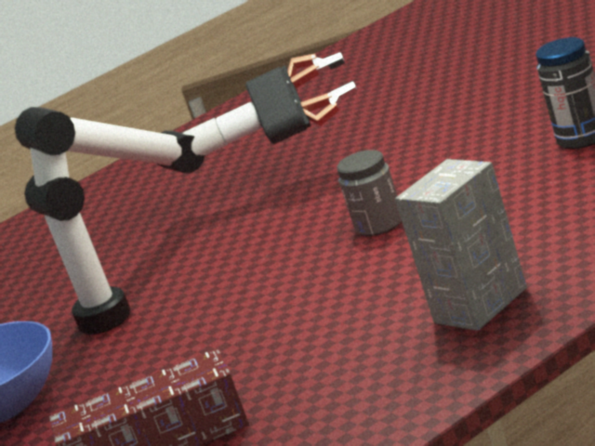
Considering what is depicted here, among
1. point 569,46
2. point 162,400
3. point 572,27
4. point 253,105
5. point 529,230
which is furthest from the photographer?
point 572,27

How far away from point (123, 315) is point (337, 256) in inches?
11.66

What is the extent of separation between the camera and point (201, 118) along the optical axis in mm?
2736

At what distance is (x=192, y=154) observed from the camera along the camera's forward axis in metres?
2.261

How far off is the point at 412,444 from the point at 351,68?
1250 mm

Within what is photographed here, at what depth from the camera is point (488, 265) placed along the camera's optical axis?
1.756 metres

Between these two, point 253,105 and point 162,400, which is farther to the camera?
point 253,105

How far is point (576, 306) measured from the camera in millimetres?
1735

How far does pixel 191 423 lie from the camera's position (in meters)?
1.703

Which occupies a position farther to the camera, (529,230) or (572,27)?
(572,27)

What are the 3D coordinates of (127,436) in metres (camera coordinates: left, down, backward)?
(0.185, 0.233, -1.689)

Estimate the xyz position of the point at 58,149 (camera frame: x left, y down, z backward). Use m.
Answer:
(0.305, -0.094, -1.971)

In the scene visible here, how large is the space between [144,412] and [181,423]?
0.044 meters

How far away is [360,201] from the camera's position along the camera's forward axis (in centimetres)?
204.3

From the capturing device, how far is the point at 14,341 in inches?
78.84

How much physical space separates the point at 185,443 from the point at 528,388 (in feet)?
1.247

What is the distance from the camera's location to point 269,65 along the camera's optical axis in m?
3.190

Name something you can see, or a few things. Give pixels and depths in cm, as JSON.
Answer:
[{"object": "box", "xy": [461, 243], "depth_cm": 172.0}]
